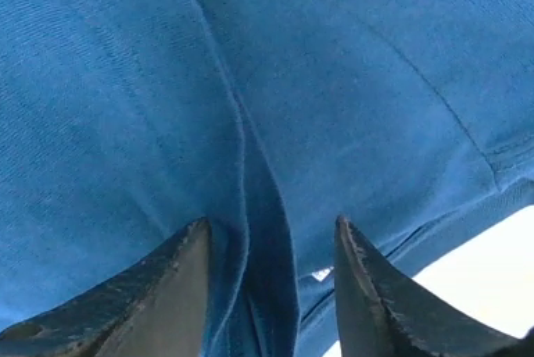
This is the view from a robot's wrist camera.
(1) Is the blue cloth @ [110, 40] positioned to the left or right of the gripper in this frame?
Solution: left
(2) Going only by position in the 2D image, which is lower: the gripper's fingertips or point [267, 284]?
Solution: point [267, 284]
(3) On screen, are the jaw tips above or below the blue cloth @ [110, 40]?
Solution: below
